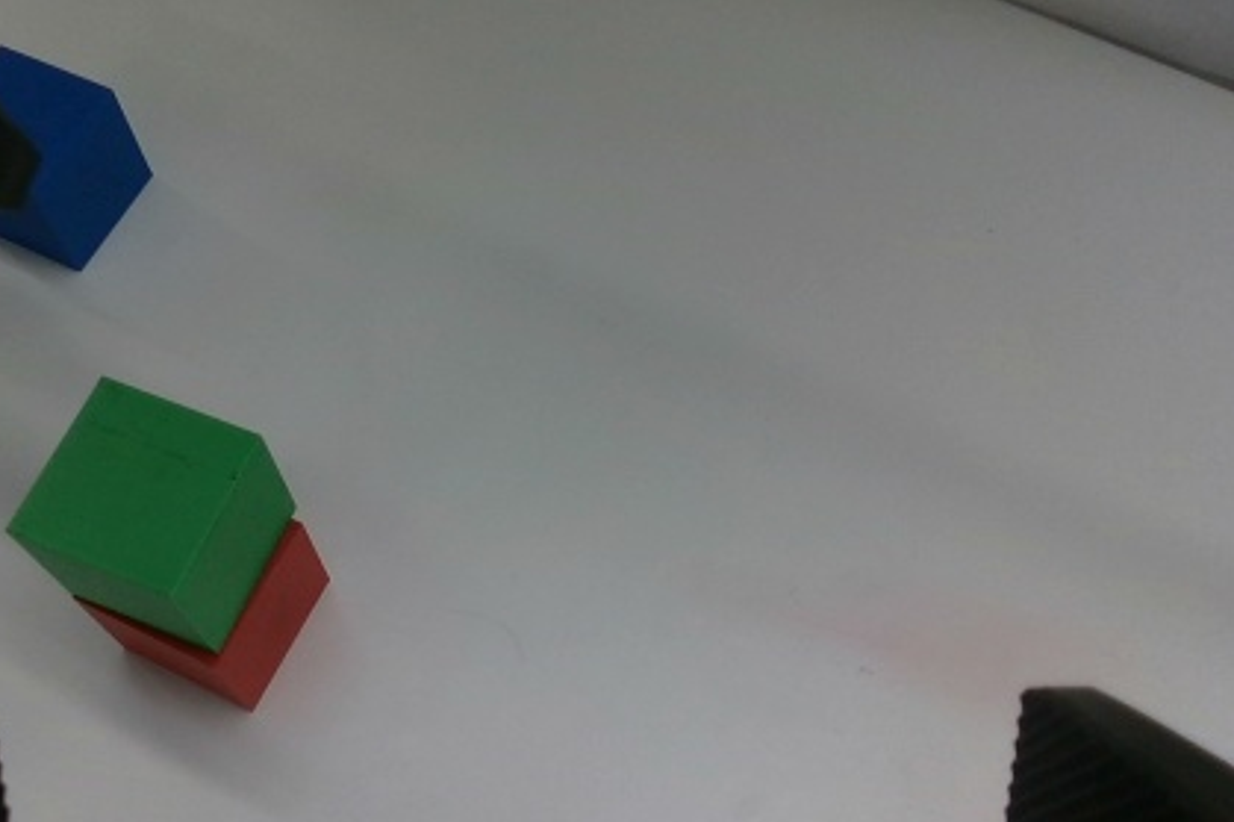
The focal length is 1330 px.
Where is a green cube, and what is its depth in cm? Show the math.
Pixel: (154, 511)
Endpoints: (52, 458), (263, 563)
Size in pixels = √((263 - 52)² + (563 - 458)²) = 236 px
Physical size ≈ 6.3 cm
Distance from the camera = focal length × physical size / size in pixels = 1330 × 6.3 / 236 = 35.5 cm
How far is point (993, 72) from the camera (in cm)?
50.2
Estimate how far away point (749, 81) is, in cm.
51.0
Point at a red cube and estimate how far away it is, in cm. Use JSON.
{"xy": [269, 629], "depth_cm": 39.7}
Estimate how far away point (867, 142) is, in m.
0.49
